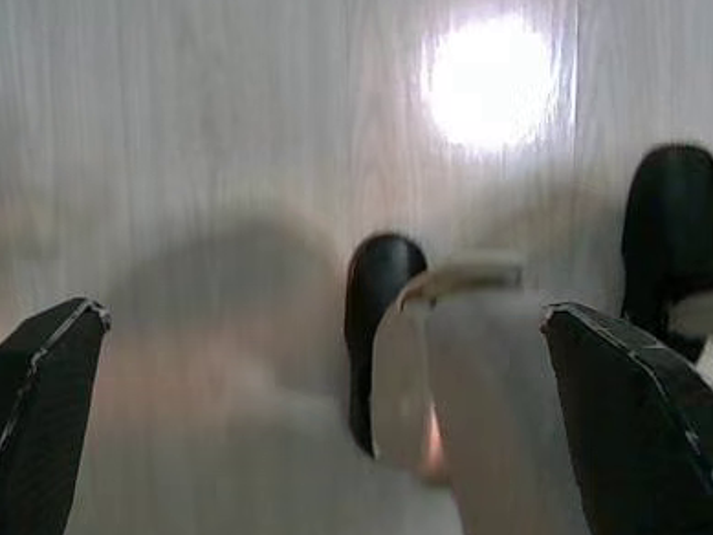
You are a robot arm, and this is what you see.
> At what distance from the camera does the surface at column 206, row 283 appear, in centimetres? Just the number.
61.0
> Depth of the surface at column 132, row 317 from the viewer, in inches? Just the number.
24.1
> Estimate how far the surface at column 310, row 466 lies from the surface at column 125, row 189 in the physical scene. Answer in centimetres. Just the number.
28.0
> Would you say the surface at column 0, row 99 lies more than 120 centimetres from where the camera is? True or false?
False.
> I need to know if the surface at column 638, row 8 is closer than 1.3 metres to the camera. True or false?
True.
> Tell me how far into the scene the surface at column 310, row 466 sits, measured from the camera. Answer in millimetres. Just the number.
647
